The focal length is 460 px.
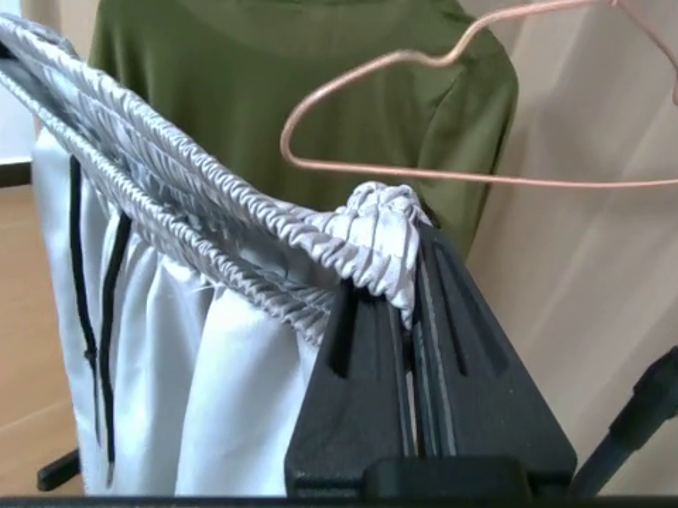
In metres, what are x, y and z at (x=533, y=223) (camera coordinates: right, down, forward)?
(0.252, -0.039, 0.578)

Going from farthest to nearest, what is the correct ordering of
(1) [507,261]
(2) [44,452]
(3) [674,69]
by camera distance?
(2) [44,452] > (1) [507,261] > (3) [674,69]

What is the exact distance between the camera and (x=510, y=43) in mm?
506

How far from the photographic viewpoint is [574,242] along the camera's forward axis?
21.98 inches

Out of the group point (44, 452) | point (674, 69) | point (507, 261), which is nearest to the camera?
point (674, 69)

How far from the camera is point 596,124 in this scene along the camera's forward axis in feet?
1.608

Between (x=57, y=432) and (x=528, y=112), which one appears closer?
(x=528, y=112)

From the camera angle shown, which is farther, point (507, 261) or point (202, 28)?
point (507, 261)

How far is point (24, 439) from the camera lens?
964 millimetres

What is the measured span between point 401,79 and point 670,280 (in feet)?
1.272

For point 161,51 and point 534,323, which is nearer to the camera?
point 161,51

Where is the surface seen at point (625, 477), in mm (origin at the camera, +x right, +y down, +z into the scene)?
(415, 325, 631)

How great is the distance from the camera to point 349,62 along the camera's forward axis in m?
0.487

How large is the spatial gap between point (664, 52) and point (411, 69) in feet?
0.833

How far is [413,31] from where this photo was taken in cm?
51.2

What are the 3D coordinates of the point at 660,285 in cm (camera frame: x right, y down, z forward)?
(38.1, 3.8, 51.5)

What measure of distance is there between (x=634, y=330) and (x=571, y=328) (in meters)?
0.077

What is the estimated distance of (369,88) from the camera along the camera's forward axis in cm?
50.3

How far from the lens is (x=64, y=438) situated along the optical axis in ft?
3.223

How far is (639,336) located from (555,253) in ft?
0.474

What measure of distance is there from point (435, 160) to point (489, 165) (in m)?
0.064

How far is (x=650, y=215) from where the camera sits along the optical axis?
0.496 meters

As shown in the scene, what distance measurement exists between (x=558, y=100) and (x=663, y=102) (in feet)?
0.335
